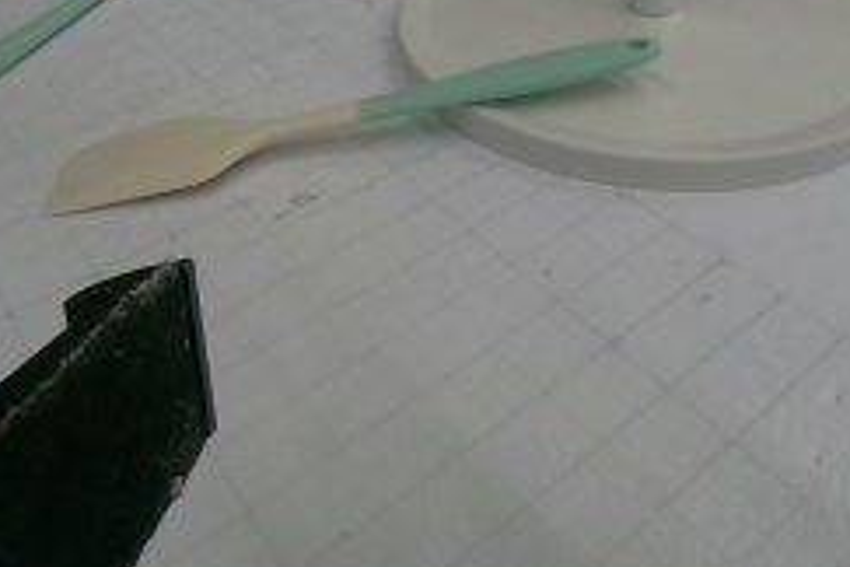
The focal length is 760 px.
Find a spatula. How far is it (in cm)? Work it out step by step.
Pixel: (159, 159)
Endpoints: (58, 184), (638, 39)
Size in pixels = √((638 - 58)² + (184 - 39)²) = 598 px
Real size ≈ 20.1 cm
Distance from the camera = focal length · real size / size in pixels = 760 · 20.1 / 598 = 25.5 cm
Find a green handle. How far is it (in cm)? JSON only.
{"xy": [540, 71], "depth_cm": 25.3}
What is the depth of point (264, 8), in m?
0.340
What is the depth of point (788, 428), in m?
0.178
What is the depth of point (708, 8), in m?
0.305
